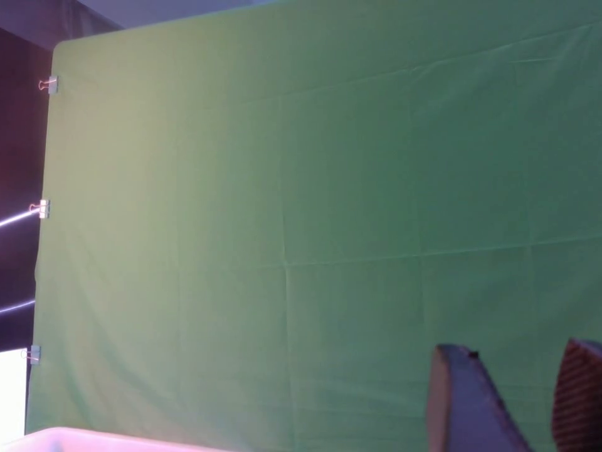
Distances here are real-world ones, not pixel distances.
Estimate the distance that separates the spot at pixel (352, 419) and the spot at pixel (118, 101). 634 millimeters
Need to know the nearer one: the spot at pixel (24, 169) or the spot at pixel (518, 132). the spot at pixel (518, 132)
Does the spot at pixel (301, 44) sit beyond the 360 millimeters mark from the camera? yes
